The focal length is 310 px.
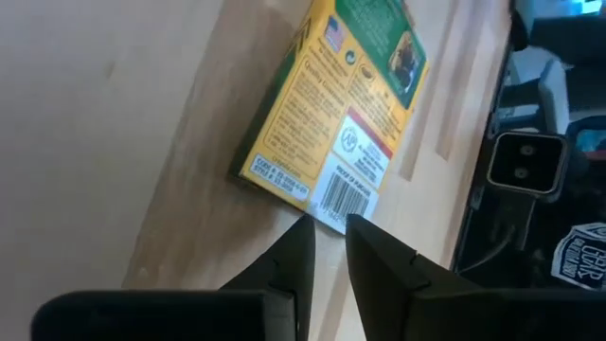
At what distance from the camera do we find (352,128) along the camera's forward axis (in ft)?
0.385

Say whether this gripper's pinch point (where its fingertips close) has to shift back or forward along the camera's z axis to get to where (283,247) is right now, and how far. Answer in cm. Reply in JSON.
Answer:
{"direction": "back", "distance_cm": 3.3}

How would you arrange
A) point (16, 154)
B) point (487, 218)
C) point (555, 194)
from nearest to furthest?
point (16, 154)
point (555, 194)
point (487, 218)

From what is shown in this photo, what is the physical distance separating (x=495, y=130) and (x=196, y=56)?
10.17 inches

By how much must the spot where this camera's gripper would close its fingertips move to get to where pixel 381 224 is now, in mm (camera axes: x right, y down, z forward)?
(30, 8, 51)

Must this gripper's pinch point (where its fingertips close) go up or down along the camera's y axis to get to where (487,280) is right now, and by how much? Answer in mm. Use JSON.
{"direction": "down", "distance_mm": 66}

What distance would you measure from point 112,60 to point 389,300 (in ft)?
0.272

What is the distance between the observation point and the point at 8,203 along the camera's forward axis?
0.201ft

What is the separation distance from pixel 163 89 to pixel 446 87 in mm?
172

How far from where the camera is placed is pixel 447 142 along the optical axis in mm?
204

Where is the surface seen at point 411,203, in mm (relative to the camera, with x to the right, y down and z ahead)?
(63, 17, 180)

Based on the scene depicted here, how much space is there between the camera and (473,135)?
23.6 cm

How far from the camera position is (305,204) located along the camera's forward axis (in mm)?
107

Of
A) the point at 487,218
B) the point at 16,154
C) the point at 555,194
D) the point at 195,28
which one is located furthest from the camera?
the point at 487,218

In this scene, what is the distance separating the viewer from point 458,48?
196mm

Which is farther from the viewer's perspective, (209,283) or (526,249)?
(526,249)

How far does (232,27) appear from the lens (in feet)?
0.291

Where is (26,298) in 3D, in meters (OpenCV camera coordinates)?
(-0.060, 0.027, 0.065)

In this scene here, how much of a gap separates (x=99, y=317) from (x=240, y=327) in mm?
16

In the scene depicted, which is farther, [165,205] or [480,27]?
[480,27]

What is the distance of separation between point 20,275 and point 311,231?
0.225ft

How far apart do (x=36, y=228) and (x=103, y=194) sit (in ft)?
0.046

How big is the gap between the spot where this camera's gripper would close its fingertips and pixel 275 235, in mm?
21

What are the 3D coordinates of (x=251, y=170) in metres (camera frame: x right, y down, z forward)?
(-0.016, -0.001, 0.092)

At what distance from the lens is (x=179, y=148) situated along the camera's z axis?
3.27 inches

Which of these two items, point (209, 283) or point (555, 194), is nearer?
point (209, 283)

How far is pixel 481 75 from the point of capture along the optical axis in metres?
0.230
